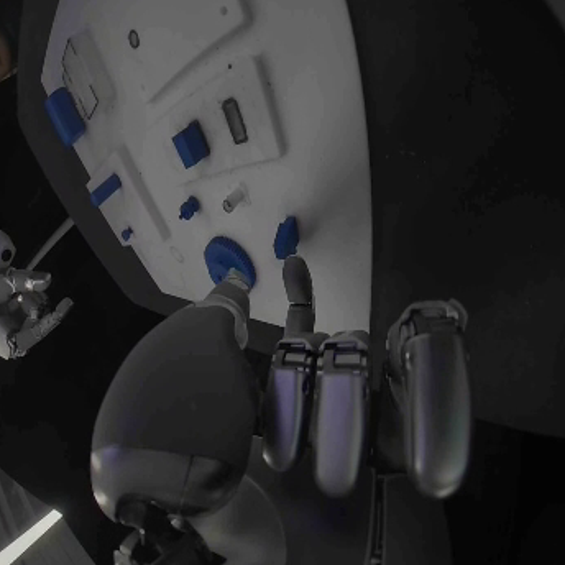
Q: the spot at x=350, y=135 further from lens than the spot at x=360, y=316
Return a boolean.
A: false
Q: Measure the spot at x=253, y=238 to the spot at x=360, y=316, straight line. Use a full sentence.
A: The distance separating the spot at x=253, y=238 and the spot at x=360, y=316 is roughly 0.115 m.
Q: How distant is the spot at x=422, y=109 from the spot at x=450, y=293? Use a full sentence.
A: The Euclidean distance from the spot at x=450, y=293 to the spot at x=422, y=109 measures 0.108 m.
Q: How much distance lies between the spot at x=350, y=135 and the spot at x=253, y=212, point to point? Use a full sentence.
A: distance from the spot at x=350, y=135 to the spot at x=253, y=212 is roughly 0.098 m
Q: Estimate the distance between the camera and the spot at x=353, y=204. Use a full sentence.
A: Along the camera's viewing axis, the spot at x=353, y=204 is 0.144 m out.
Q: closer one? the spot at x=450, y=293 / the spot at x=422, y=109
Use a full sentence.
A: Looking at the spot at x=450, y=293 and the spot at x=422, y=109, the camera sits closer to the spot at x=422, y=109.
